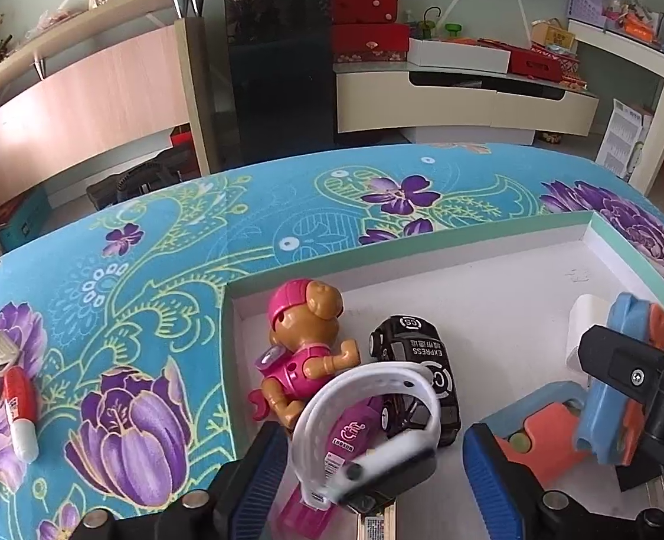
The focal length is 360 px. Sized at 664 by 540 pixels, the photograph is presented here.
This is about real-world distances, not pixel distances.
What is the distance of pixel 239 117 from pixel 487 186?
39.15 inches

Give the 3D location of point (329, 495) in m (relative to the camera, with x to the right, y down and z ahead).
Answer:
(-0.003, 0.076, 0.107)

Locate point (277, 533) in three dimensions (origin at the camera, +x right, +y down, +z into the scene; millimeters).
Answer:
(-26, 107, 120)

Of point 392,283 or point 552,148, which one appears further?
point 552,148

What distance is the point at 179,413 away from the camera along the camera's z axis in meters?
0.173

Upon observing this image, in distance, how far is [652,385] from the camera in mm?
72

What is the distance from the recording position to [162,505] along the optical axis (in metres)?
0.135

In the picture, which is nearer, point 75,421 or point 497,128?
point 75,421

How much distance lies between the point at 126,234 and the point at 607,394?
1.153ft

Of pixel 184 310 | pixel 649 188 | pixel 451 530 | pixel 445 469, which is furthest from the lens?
pixel 649 188

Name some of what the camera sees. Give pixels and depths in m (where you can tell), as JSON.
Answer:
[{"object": "shallow white tray", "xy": [483, 295], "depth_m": 0.216}, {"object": "white smartwatch", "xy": [365, 425], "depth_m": 0.148}, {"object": "red-and-white tube", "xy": [20, 413]}, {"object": "black toy car", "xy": [427, 345], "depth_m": 0.156}]

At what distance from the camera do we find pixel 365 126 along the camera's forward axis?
124.6 centimetres

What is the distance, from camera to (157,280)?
0.245m

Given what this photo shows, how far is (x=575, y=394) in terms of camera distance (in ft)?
0.456

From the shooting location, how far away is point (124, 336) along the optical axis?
0.213 metres

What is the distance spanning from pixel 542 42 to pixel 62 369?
2.092 meters

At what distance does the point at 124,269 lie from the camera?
257 mm

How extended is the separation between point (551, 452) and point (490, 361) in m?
0.066
